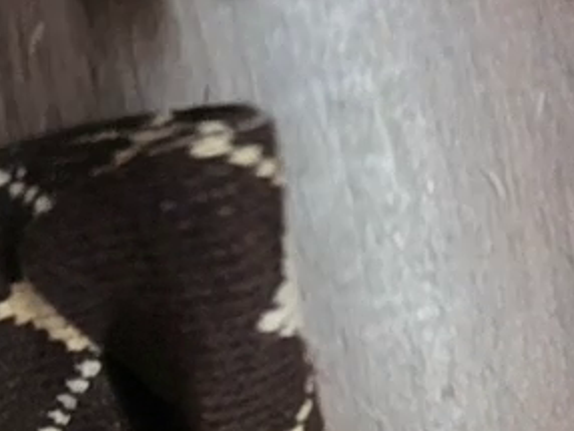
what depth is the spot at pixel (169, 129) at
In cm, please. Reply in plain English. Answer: From the viewpoint of this photo, the spot at pixel (169, 129) is 8.5 cm away.
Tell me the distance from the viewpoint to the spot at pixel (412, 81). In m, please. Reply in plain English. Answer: Along the camera's viewing axis, the spot at pixel (412, 81) is 0.105 m out.
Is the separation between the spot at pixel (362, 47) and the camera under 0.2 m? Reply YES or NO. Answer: YES.
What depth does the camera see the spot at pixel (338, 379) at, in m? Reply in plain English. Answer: The depth of the spot at pixel (338, 379) is 0.103 m.
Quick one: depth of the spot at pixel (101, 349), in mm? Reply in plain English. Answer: Measured from the camera, the spot at pixel (101, 349) is 88 mm away.
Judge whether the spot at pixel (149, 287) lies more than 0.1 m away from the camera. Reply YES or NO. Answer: NO.
